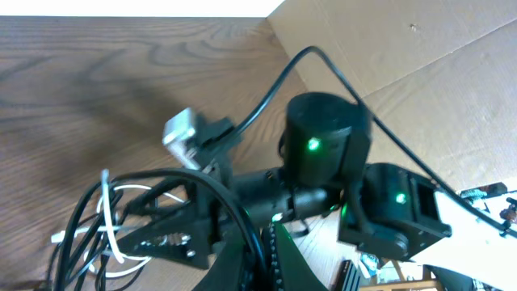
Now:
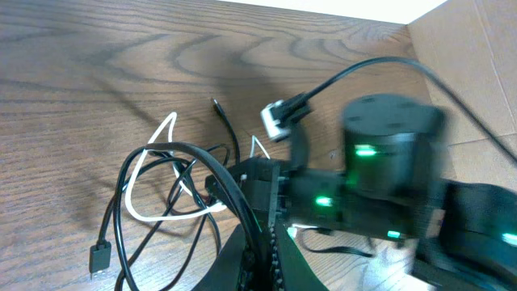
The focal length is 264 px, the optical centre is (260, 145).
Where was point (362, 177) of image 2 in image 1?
moved
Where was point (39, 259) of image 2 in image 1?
out of view
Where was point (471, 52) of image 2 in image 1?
[320, 34]
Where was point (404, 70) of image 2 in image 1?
[273, 59]
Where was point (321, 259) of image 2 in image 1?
hidden
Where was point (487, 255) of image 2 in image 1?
moved
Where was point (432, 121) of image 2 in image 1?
moved
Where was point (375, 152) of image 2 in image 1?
moved
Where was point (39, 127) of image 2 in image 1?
out of view
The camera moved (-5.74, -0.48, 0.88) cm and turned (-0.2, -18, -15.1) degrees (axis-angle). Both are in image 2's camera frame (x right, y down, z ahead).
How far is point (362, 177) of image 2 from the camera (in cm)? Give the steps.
In image 1: it moved, so can't triangulate
Estimated depth ~ 18.5 cm
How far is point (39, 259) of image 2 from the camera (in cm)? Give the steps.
In image 1: out of view, so can't triangulate
Estimated depth ~ 25.1 cm
